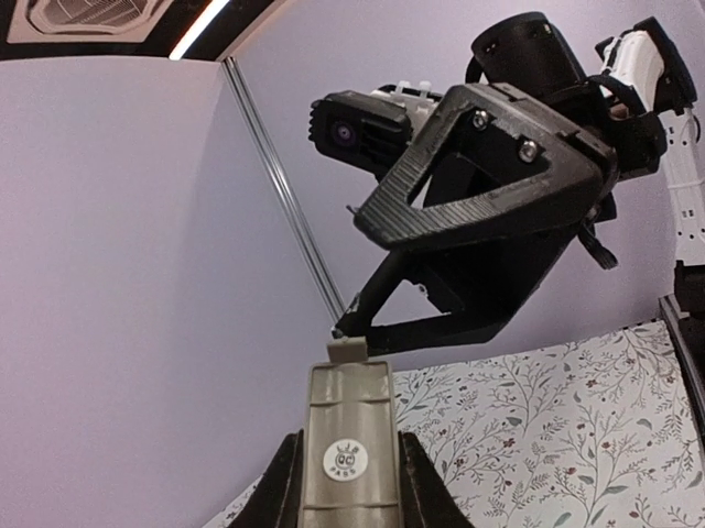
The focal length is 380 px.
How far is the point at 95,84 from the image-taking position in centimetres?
59.8

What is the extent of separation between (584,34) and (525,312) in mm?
557

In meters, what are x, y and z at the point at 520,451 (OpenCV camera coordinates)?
(0.229, 0.258, 0.423)

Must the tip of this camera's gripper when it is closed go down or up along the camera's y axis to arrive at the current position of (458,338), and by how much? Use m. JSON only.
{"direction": "up", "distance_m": 0.019}

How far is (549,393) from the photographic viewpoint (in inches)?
20.11

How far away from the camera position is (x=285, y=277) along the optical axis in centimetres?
87.7

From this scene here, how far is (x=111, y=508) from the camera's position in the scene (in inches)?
16.62

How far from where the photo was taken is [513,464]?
0.406m

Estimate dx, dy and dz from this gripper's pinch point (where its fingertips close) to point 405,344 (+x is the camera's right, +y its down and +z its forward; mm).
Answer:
(21, -20, 44)

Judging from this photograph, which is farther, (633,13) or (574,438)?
(633,13)

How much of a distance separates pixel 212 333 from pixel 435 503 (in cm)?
68.9

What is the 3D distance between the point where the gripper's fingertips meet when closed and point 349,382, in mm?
19

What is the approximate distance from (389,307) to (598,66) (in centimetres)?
69.1

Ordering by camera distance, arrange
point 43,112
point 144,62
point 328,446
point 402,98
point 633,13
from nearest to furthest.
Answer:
1. point 328,446
2. point 402,98
3. point 633,13
4. point 43,112
5. point 144,62

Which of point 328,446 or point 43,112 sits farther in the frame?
point 43,112

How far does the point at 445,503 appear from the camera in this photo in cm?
6.1

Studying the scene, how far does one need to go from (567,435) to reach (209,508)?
1.973 feet

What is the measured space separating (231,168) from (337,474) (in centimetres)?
85.2

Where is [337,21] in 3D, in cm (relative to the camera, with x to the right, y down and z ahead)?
(-2.6, -53.5, 73.1)

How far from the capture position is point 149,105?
697 millimetres

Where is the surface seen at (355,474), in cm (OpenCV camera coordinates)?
(0.1, 4.9, 7.6)

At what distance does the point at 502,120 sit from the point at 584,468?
0.426 metres

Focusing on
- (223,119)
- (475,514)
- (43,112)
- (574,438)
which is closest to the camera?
(475,514)

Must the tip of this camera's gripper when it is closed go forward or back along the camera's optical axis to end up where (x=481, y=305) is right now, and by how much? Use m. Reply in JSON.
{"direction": "forward", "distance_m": 0.065}

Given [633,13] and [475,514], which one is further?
[633,13]

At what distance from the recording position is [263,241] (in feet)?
2.806

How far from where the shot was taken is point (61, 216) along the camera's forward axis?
509 mm
